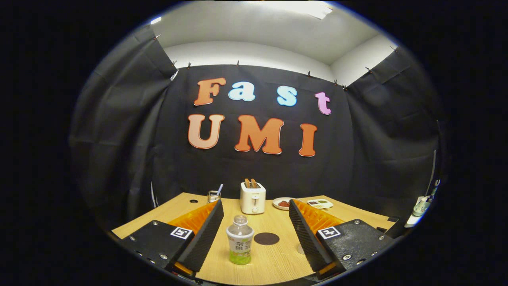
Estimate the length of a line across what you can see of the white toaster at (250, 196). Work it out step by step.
True span ≈ 11.9 cm
Edge pixels: (240, 196), (265, 196)
Span in pixels = 265 − 240 = 25 px
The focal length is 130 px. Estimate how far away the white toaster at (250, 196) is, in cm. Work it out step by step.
Depth = focal length × true span / span in pixels = 130 × 11.9 / 25 = 61.9 cm
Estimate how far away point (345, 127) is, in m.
1.071
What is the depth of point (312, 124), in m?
1.014
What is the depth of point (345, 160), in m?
1.024
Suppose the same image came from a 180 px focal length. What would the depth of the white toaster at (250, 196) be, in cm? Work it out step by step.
Depth = focal length × true span / span in pixels = 180 × 11.9 / 25 = 85.7 cm
